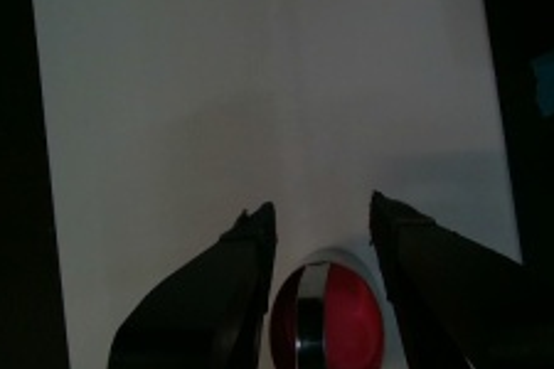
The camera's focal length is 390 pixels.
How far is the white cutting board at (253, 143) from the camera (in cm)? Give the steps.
Physical size ≈ 25.5 cm
Opposite edges: (53, 164), (498, 119)
Size in the image = sqrt((498 - 53)^2 + (164 - 119)^2) = 447 px
Depth = focal length * physical size / size in the image = 390 * 25.5 / 447 = 22.2 cm
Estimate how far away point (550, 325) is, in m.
0.071
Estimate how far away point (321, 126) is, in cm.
20.5
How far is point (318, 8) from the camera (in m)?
0.206
